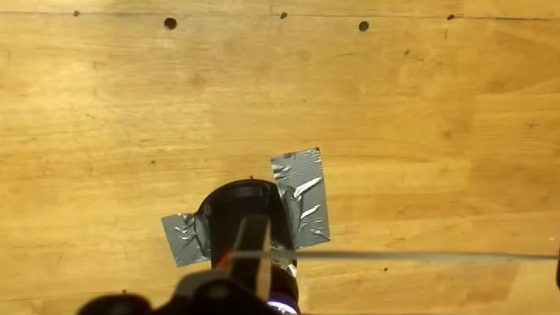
How far away does point <48, 141> sit from the point where this was shot? Answer: 19.1 inches.
How far away does point <130, 72> sit from the point where this was shot? Answer: 18.1 inches.
How far away does point <296, 246> sit from the point where this was shot? Answer: 23.4 inches.
How far away does point <428, 59> sit from the point where this was shot? Answer: 19.2 inches.
How far away does point <171, 253> sit from the point where this was shot? Answer: 22.7 inches.
How far away does point <273, 73> sit from the point where this was shot? Answer: 18.7 inches.
